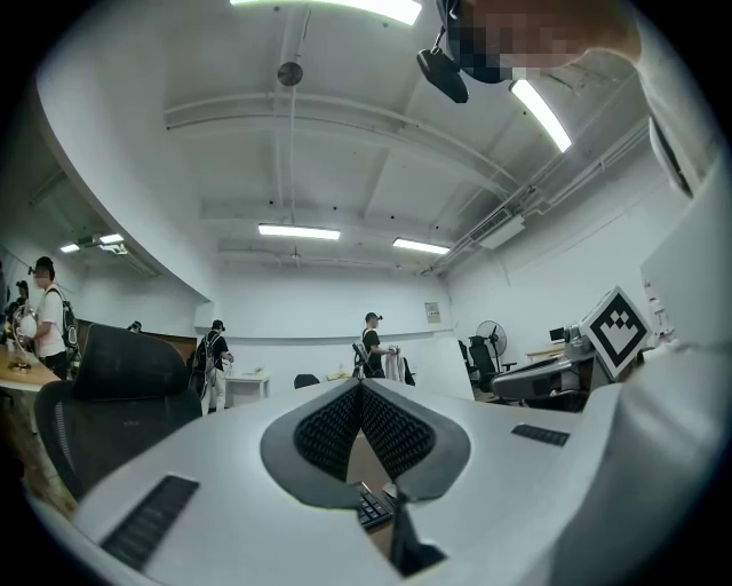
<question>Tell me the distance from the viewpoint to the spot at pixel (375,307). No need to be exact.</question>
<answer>approx. 416 cm</answer>
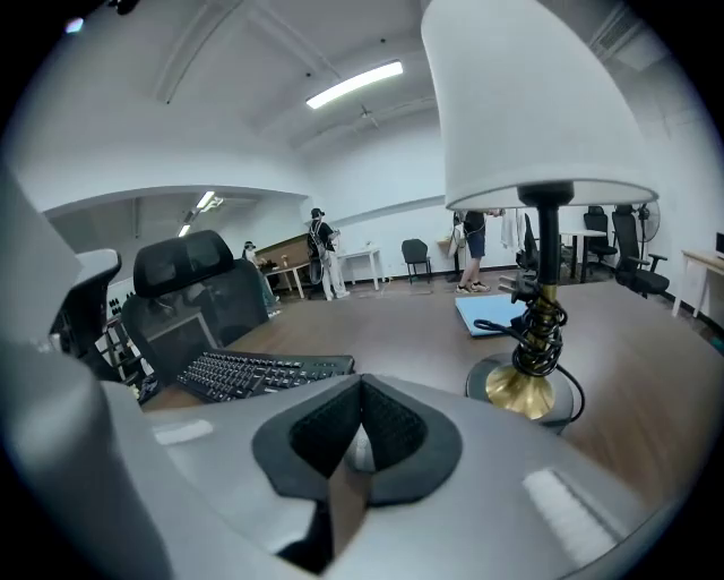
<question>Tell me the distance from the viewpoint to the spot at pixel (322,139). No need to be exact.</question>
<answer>approx. 284 cm</answer>
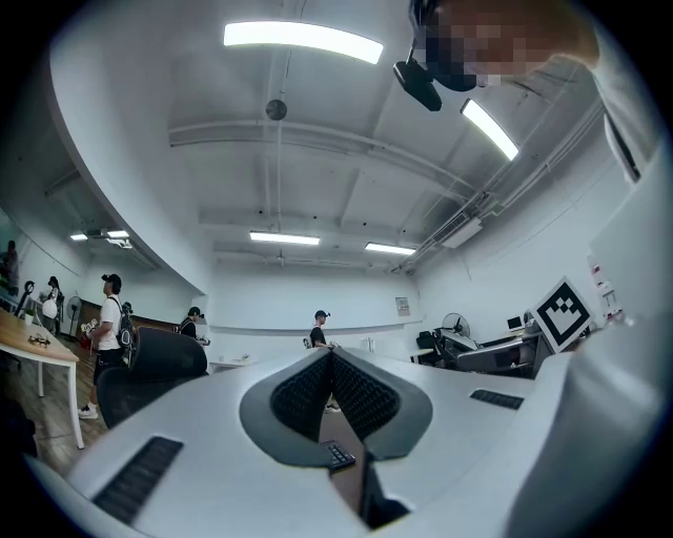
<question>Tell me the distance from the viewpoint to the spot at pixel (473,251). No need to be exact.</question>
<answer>approx. 319 cm</answer>
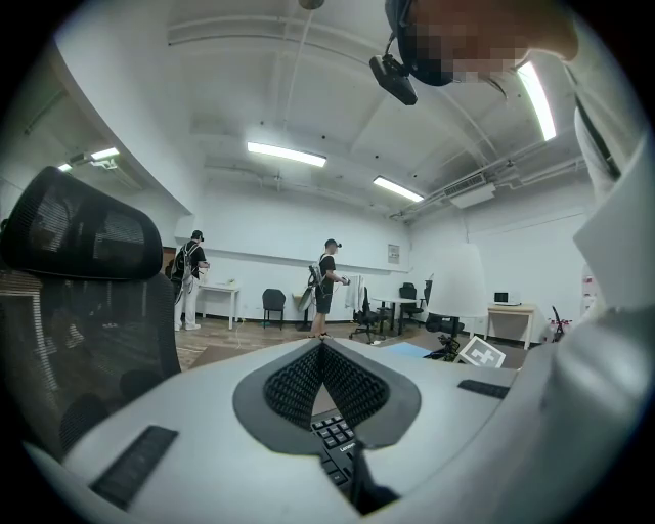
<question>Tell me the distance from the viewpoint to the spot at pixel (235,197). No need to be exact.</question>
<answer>approx. 319 cm</answer>
